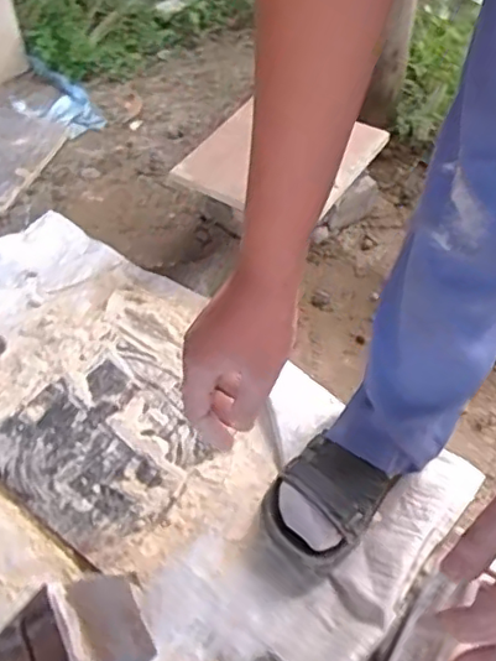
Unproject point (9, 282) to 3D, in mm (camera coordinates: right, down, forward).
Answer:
(-372, -75, 1070)

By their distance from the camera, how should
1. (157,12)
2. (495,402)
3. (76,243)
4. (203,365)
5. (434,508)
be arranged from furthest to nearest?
(157,12)
(76,243)
(495,402)
(434,508)
(203,365)

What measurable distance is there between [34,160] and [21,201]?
106 millimetres

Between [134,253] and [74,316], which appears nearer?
[74,316]

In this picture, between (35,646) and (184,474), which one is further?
(184,474)

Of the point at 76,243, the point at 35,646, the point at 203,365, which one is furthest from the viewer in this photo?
the point at 76,243

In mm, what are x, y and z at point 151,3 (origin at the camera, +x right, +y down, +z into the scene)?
(-243, -824, 1686)

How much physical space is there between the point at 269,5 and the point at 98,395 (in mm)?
632

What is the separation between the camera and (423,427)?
2.661 ft

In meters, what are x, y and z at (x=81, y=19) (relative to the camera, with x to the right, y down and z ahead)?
(-0.378, -0.704, 1.515)

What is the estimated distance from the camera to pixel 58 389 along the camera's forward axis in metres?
0.932

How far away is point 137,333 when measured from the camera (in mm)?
987

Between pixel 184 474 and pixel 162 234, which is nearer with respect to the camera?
pixel 184 474

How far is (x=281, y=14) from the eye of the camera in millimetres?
396

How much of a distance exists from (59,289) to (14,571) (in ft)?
1.422

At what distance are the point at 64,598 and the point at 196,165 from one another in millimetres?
629

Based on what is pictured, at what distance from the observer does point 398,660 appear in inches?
20.79

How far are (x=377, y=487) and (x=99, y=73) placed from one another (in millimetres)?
1096

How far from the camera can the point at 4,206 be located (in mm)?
1189

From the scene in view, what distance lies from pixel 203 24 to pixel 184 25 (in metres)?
0.045

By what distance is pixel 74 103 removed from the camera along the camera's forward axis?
1.397 m

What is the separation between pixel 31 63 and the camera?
1418 mm

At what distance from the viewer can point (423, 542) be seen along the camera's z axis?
807 millimetres
